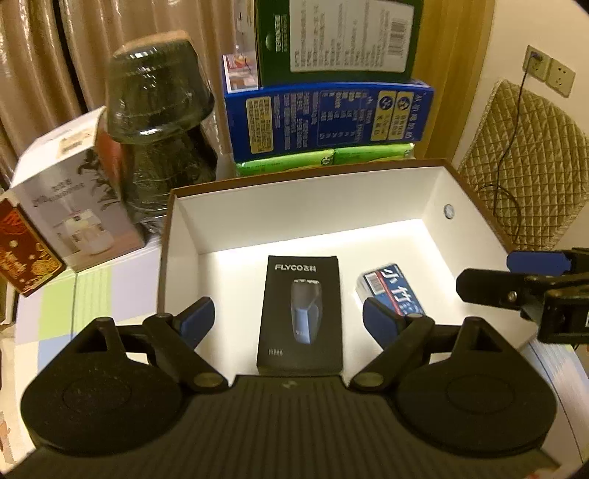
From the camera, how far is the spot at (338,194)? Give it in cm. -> roughly 31.9 cm
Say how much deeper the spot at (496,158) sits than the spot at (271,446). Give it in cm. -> roughly 59.0 cm
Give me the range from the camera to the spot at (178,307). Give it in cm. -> roughly 22.2 cm
